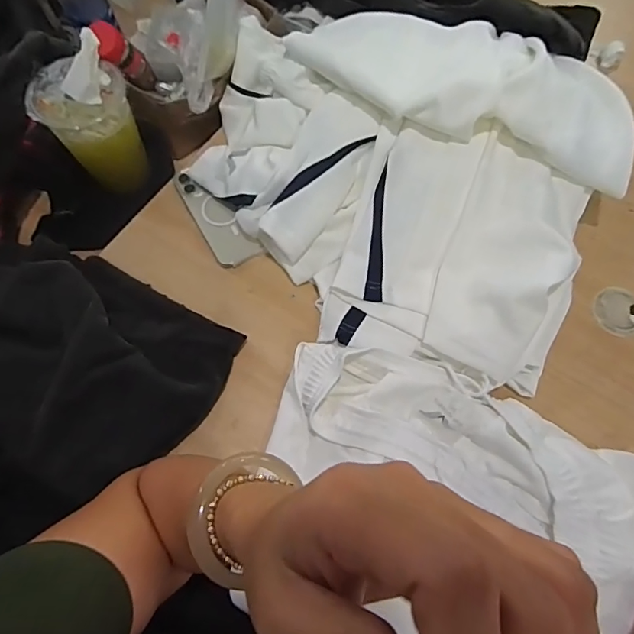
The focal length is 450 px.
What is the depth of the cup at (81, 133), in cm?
61.7
